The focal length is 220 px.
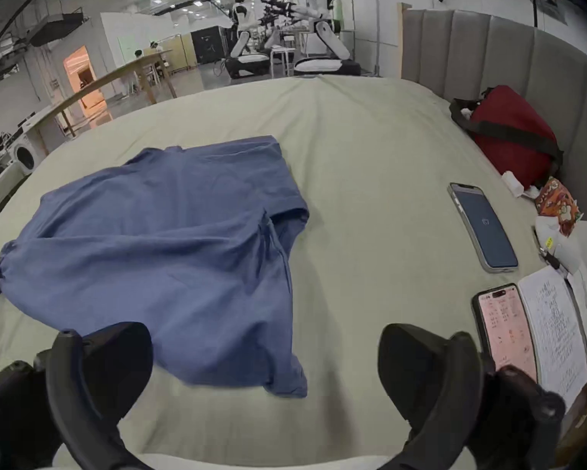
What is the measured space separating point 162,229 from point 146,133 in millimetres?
441

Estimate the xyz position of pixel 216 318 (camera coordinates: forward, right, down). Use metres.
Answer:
(0.156, -0.059, 0.067)

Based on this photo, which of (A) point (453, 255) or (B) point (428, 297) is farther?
(A) point (453, 255)

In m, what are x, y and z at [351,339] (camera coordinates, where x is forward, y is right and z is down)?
(0.157, 0.047, 0.082)

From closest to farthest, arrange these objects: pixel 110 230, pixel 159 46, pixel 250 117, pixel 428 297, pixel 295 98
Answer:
pixel 428 297
pixel 110 230
pixel 250 117
pixel 295 98
pixel 159 46

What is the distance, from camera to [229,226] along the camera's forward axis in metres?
0.209

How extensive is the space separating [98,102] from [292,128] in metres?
8.072

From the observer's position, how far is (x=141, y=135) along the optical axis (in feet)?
1.509

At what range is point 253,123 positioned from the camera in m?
0.410

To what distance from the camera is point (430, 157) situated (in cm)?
31.0

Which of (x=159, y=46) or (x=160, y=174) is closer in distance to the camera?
(x=160, y=174)

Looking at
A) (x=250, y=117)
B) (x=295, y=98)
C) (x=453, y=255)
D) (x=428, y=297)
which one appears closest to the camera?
(x=428, y=297)

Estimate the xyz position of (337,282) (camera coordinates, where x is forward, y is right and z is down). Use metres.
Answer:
(0.188, 0.039, 0.042)

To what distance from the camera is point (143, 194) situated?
26.8 cm

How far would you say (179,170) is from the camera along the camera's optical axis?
28.7cm

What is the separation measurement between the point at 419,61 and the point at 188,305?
1.014 m

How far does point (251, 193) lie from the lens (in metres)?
0.252

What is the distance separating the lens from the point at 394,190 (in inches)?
10.25

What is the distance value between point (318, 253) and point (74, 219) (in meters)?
0.403

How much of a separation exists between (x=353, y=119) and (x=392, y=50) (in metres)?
2.736

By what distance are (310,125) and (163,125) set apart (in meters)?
0.419

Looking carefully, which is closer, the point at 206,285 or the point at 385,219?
the point at 206,285

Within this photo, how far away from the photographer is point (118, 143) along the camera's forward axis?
17.94 inches
